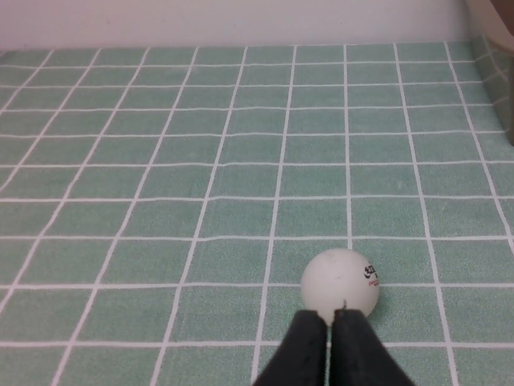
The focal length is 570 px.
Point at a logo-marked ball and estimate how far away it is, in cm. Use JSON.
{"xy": [340, 286], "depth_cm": 26.7}
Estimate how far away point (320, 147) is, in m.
0.41
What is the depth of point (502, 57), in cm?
36.6
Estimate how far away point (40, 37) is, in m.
0.54
